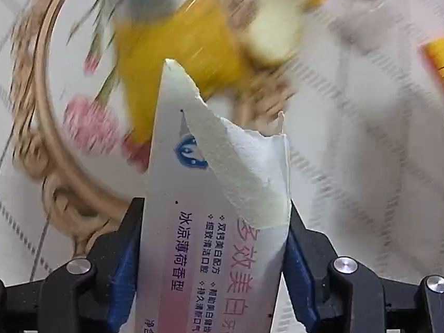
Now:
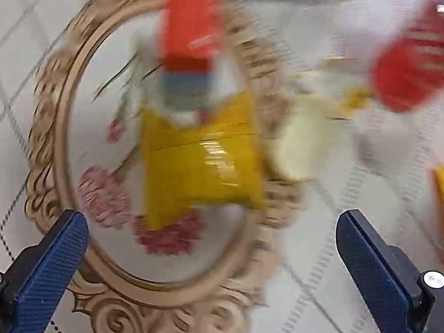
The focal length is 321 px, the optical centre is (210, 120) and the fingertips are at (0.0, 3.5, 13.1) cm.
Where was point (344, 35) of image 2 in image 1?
out of view
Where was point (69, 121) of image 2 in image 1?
[46, 64]
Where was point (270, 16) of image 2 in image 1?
out of view
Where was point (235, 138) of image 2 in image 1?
[204, 25]
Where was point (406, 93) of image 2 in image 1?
out of view
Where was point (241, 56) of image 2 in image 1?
out of view
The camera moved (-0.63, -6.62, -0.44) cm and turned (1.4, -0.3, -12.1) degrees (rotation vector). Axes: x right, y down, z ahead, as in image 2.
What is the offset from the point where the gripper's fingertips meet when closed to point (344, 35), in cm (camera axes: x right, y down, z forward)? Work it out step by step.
Match in image 1: out of view, so can't triangulate
Depth ≈ 28.6 cm
Right of the camera ≈ 13.1 cm
Down from the camera ≈ -8.3 cm
From the fingertips = (right, down, depth) − fingertips = (13.1, -8.3, 28.6) − (0.0, 3.5, 13.1) = (13.1, -11.8, 15.5) cm
Would the fingertips close on that exact spot? no
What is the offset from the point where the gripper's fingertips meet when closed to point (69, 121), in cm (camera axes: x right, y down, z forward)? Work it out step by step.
Match in image 1: (46, 64)
Lens distortion: too large to triangulate
Depth ≈ 24.0 cm
Right of the camera ≈ -11.3 cm
Down from the camera ≈ 0.1 cm
From the fingertips = (right, down, depth) − fingertips = (-11.3, 0.1, 24.0) − (0.0, 3.5, 13.1) = (-11.3, -3.4, 10.9) cm
Would the fingertips close on that exact spot? no
